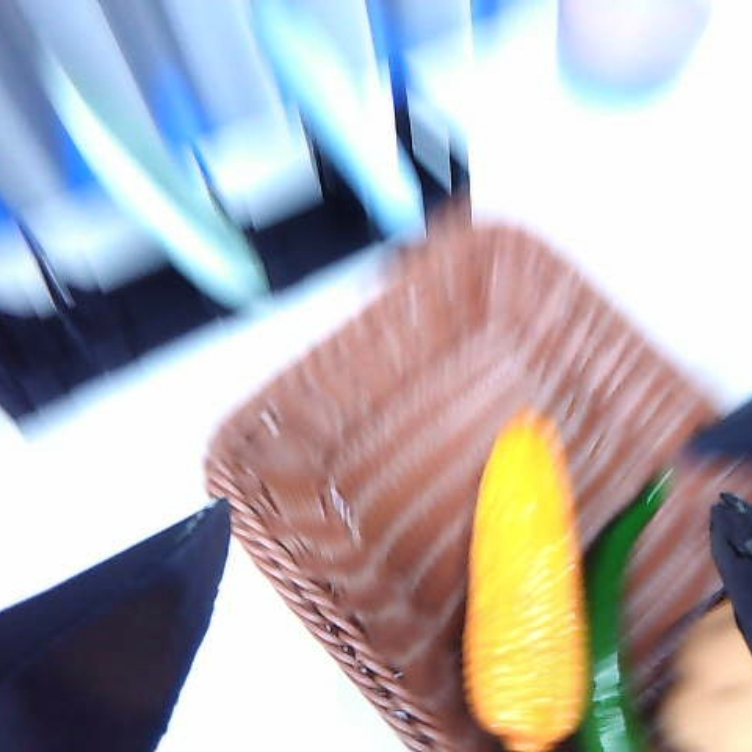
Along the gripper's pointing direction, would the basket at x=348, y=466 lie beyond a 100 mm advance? Yep
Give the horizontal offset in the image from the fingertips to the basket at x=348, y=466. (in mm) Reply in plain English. Measured sideways from the fingers, the position of the basket at x=348, y=466 is 72 mm left.
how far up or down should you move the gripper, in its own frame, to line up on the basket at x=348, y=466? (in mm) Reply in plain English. The up/down move of the end effector in its own frame that lines it up with the basket at x=348, y=466 is 118 mm down.
